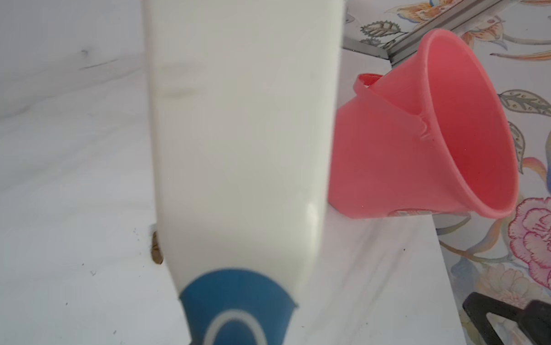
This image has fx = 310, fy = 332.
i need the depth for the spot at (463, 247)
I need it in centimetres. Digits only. 68
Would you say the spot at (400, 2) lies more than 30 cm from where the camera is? Yes.
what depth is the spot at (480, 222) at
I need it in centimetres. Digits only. 66
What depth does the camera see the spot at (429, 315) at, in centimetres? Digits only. 56
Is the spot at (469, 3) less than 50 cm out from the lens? No.
